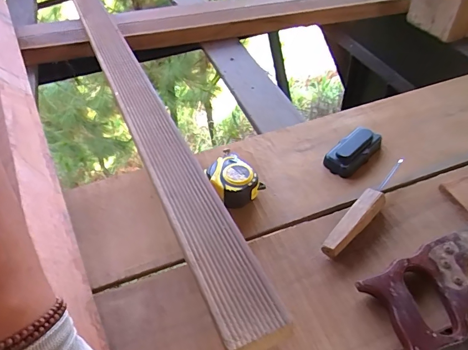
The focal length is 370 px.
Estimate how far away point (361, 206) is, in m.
0.513
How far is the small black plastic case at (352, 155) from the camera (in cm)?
61.0
